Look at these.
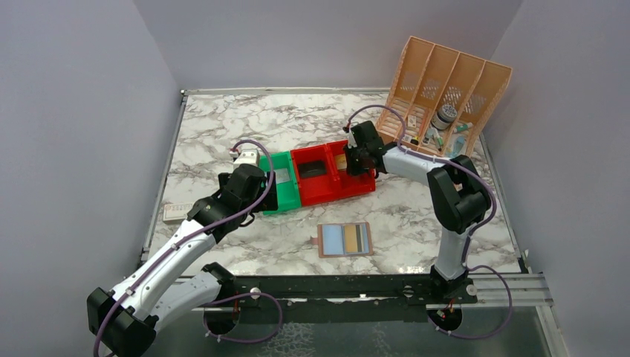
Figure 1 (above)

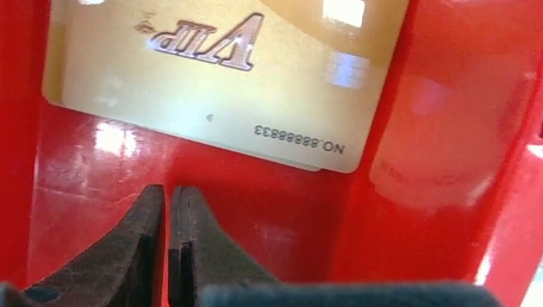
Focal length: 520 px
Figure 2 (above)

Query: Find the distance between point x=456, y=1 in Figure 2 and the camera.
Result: about 11.6 cm
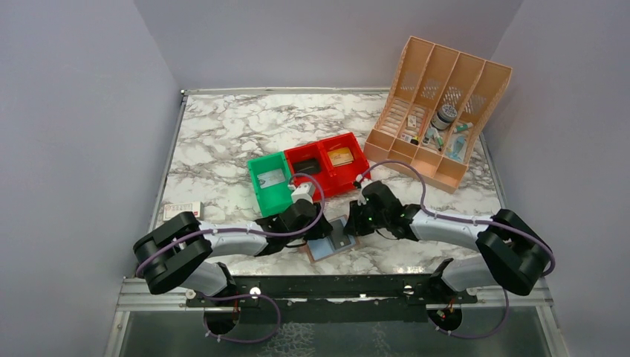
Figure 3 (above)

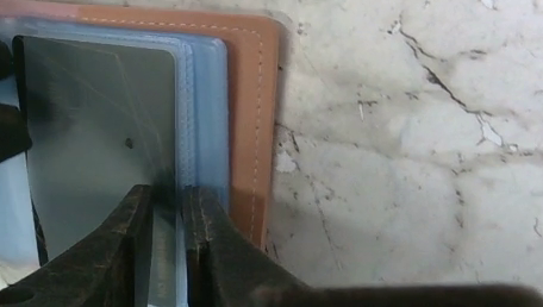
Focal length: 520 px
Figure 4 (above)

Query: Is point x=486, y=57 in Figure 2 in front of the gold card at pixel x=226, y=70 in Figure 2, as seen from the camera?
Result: yes
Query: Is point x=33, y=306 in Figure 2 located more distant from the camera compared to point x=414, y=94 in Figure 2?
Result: no
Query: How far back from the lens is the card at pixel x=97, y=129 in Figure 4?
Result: about 15.0 cm
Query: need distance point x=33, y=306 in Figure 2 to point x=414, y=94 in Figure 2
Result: about 10.8 cm
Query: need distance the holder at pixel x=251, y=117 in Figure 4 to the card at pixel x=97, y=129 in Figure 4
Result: about 4.8 cm
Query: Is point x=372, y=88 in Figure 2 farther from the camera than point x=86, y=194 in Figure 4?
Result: no
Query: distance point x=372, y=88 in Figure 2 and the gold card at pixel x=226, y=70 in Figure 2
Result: about 3.7 cm
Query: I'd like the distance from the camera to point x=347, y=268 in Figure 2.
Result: about 15.5 cm
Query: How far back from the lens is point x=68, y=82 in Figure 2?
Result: about 13.8 cm
